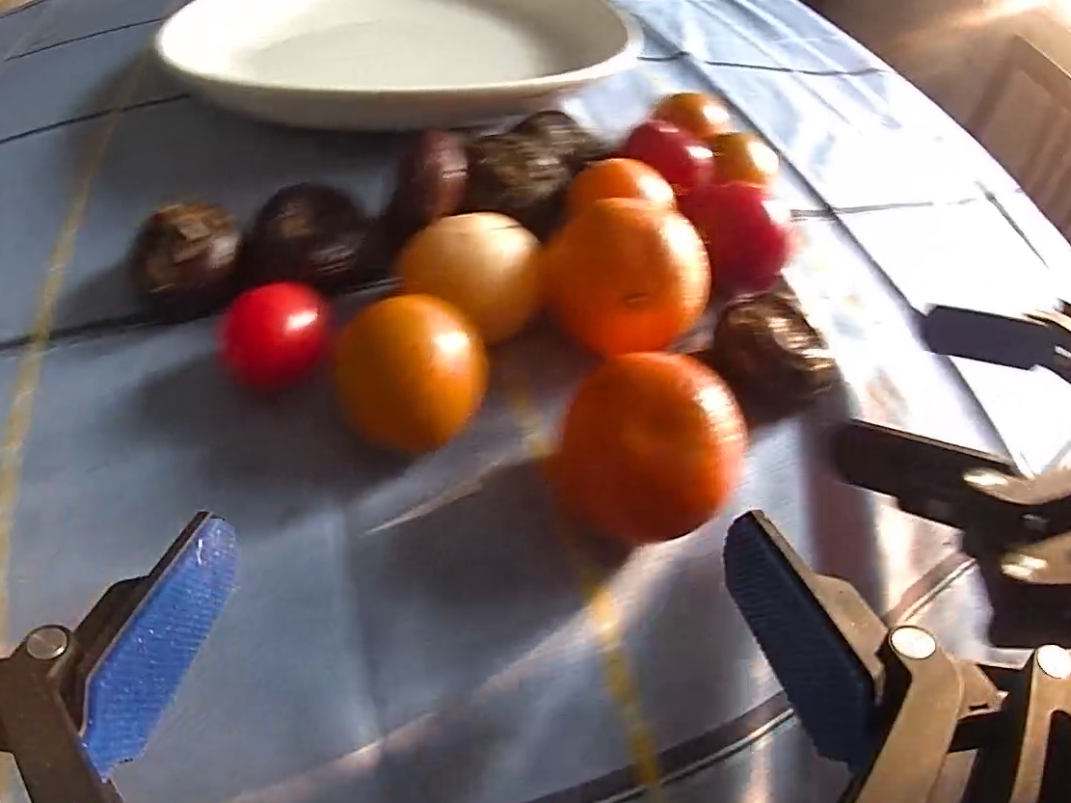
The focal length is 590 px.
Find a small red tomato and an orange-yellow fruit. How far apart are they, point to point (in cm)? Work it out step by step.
Small red tomato: at (276, 330), depth ~ 14.5 cm
Orange-yellow fruit: at (410, 364), depth ~ 13.2 cm
Difference across the image ~ 3.7 cm
Depth difference = 14.5 - 13.2 = 1.3 cm
Total distance = sqrt(difference across the image**2 + depth difference**2) = sqrt(3.7**2 + 1.3**2) = 3.9 cm
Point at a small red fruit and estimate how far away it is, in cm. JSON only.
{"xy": [747, 229], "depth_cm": 18.3}
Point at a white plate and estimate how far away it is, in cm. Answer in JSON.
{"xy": [372, 42], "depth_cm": 30.1}
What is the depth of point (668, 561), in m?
0.136
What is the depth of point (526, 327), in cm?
18.2
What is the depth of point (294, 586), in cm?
12.6
